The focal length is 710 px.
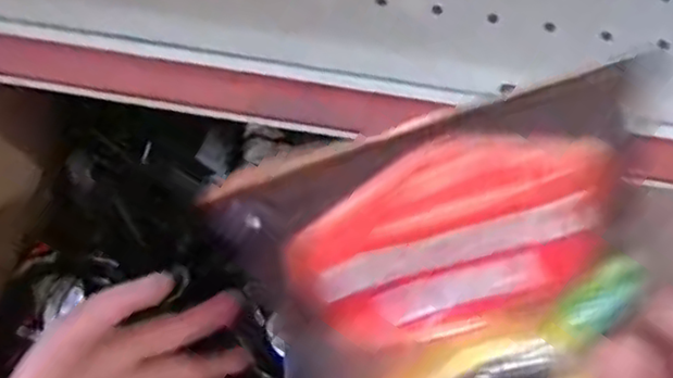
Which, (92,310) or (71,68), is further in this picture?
(71,68)

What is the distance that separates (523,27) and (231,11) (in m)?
0.129

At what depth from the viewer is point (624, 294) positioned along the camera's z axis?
0.841ft

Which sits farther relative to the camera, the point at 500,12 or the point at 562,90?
the point at 500,12

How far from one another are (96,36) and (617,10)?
0.229 metres

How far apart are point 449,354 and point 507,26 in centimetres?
15.2

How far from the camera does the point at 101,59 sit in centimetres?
32.3

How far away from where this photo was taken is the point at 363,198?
22.4 centimetres

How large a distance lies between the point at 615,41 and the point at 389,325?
169 millimetres

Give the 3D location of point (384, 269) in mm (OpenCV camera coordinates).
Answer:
(16, 27, 232)

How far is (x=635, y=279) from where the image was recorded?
0.839ft

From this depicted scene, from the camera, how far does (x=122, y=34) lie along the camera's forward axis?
0.317 metres

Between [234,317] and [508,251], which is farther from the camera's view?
[234,317]

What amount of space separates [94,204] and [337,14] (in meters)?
0.214

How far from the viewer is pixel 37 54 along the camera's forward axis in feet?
1.074

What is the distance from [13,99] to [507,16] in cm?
32.6

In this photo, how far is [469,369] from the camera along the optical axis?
0.254m

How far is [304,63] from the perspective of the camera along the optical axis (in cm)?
31.5

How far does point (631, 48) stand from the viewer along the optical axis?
1.040 ft

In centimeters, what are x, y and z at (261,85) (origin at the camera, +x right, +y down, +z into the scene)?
(-3.2, -4.4, 31.6)

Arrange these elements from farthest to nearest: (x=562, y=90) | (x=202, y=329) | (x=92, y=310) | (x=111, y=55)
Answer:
(x=111, y=55)
(x=202, y=329)
(x=92, y=310)
(x=562, y=90)

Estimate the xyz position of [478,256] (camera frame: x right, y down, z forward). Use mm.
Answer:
(47, 23, 235)

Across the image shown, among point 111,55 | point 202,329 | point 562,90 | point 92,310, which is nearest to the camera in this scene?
point 562,90
